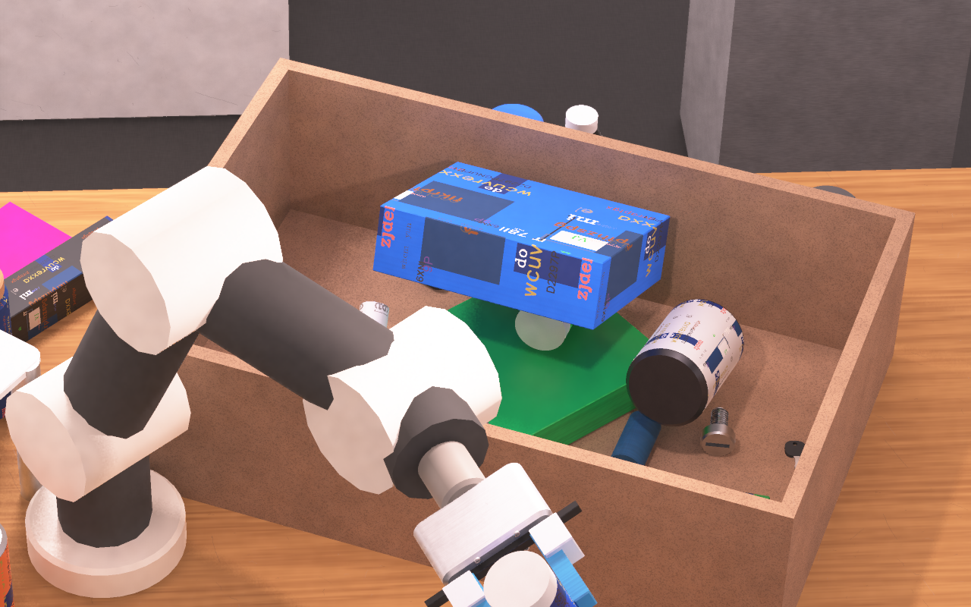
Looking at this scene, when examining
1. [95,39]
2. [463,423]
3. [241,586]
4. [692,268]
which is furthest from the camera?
[95,39]

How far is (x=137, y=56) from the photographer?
425.1cm

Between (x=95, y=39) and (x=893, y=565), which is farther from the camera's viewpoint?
(x=95, y=39)

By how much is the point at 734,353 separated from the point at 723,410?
61 mm

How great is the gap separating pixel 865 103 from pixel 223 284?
5.837 ft

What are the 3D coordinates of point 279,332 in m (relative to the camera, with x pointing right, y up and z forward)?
(-0.152, -0.022, 2.349)

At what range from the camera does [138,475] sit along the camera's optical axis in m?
2.609

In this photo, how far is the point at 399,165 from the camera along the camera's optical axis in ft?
9.637

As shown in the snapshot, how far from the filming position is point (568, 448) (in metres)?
2.551

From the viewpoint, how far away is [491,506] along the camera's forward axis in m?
2.301

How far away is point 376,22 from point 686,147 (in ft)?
1.662

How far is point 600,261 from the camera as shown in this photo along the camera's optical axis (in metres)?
2.658

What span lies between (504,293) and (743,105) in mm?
1317

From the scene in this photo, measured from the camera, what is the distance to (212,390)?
8.649 ft

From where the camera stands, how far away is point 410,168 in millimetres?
2935

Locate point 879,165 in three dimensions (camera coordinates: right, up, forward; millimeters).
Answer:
(501, 176, 4041)
